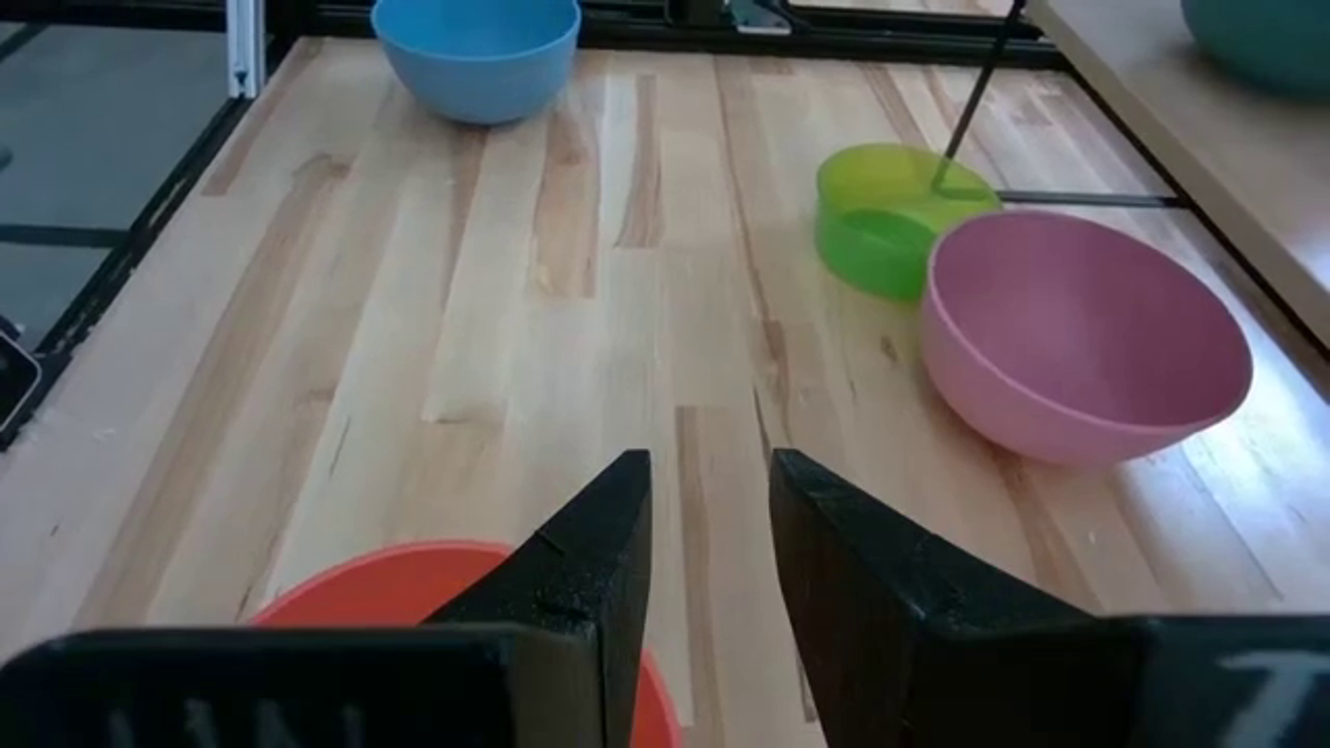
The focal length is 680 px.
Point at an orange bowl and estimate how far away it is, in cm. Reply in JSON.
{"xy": [395, 582], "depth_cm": 22.4}
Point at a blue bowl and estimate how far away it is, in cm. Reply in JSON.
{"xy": [501, 61], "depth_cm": 44.5}
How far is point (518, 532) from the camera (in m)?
0.303
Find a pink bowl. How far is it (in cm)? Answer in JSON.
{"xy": [1087, 354], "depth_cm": 37.7}
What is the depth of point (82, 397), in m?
0.332
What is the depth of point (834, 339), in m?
0.396
